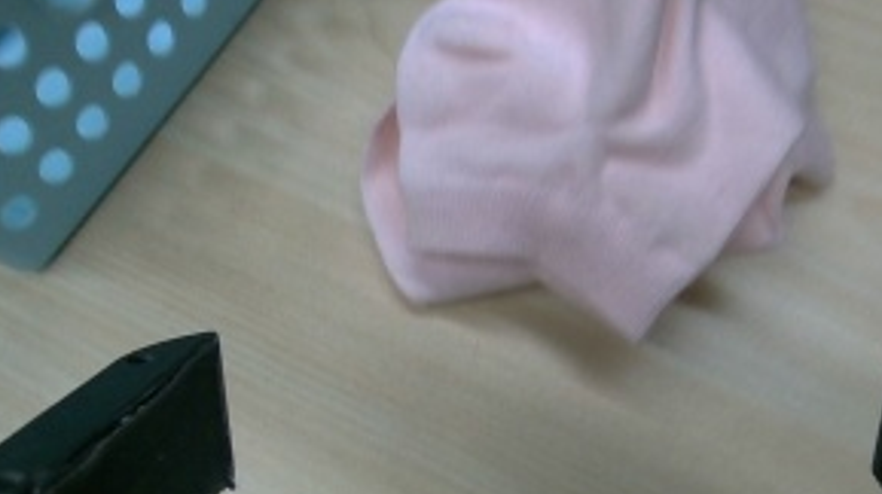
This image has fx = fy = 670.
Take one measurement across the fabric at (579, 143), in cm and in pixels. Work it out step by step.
True size: about 12.5 cm
Endpoints: (370, 143), (828, 143)
Apparent size = 828 - 370 = 458 px
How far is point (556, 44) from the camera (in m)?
0.152
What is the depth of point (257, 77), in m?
0.203
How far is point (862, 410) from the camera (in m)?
0.165
